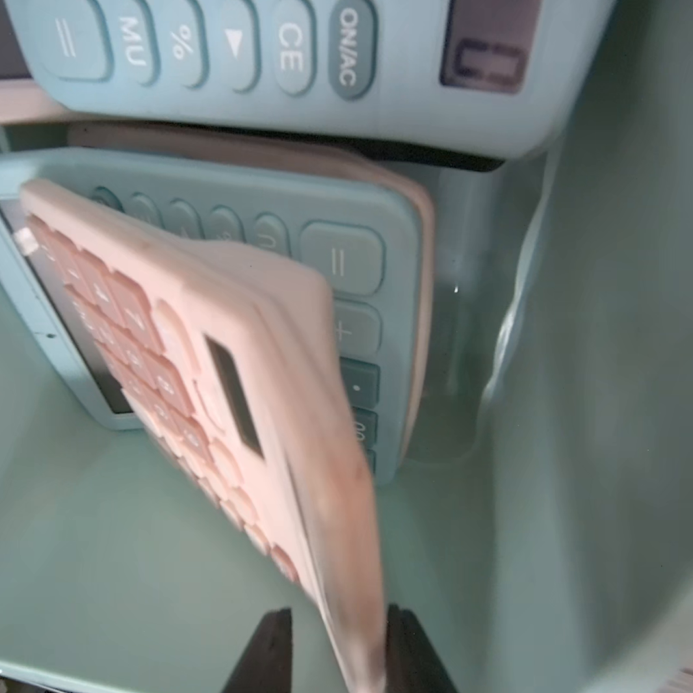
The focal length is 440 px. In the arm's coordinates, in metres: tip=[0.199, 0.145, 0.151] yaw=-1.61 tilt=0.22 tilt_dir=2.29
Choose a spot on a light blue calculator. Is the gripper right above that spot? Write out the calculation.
Light blue calculator: at (447, 74)
Where the gripper would land: (376, 430)
Error right in the image ≈ 0.011 m
Error up in the image ≈ 0.094 m
Image right, in the arm's axes = (cos(yaw), sin(yaw)) = (cos(-1.61), sin(-1.61)) = (-0.039, -0.999)
Image up, in the arm's axes = (-sin(yaw), cos(yaw)) = (0.999, -0.039)
Move = error right * image right + error up * image up = 0.011 * (-0.039, -0.999) + 0.094 * (0.999, -0.039) = (0.093, -0.015) m
New position = tip + move = (0.199, 0.145) + (0.093, -0.015) = (0.292, 0.130) m
Length of the move = sqrt(0.093^2 + (-0.015)^2) = 0.094 m
Lined up (within 0.02 m)? 0.094 >= 0.02, so no
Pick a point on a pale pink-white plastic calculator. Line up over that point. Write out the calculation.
Pale pink-white plastic calculator: at (209, 318)
Where the gripper would land: (376, 430)
Error right in the image ≈ -0.028 m
Error up in the image ≈ 0.059 m
Image right, in the arm's axes = (cos(yaw), sin(yaw)) = (cos(-1.61), sin(-1.61)) = (-0.039, -0.999)
Image up, in the arm's axes = (-sin(yaw), cos(yaw)) = (0.999, -0.039)
Move = error right * image right + error up * image up = -0.028 * (-0.039, -0.999) + 0.059 * (0.999, -0.039) = (0.060, 0.026) m
New position = tip + move = (0.199, 0.145) + (0.060, 0.026) = (0.259, 0.171) m
Length of the move = sqrt(0.060^2 + 0.026^2) = 0.065 m
Lined up already (within 0.02 m)? 0.065 >= 0.02, so no
